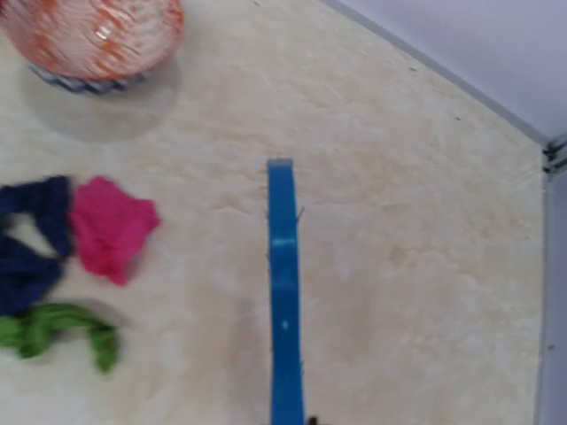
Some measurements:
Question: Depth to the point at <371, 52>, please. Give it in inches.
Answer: 17.4

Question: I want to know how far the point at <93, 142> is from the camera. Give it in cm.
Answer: 29.0

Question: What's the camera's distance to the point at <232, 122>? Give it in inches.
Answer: 13.4

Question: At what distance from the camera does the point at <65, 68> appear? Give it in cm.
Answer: 28.9

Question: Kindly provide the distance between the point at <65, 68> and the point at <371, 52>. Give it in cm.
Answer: 29.4

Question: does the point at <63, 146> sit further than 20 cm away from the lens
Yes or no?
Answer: Yes.

